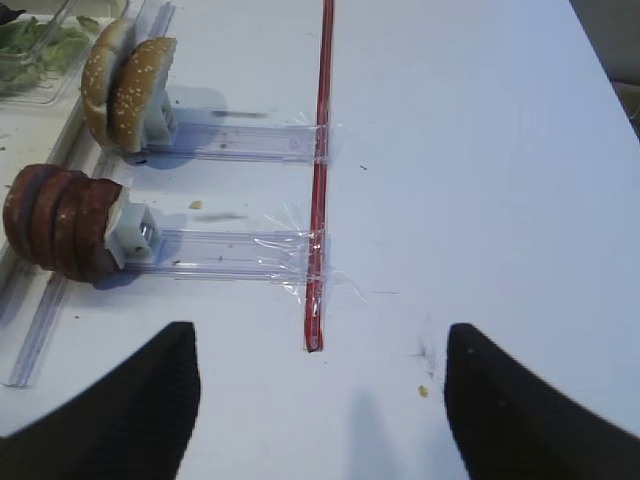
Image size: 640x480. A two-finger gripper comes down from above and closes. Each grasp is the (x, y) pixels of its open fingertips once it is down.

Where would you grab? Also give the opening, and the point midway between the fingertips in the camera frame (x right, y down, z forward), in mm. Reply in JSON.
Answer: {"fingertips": [[74, 86], [192, 72]], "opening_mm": 79, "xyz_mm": [-132, -102, 345]}

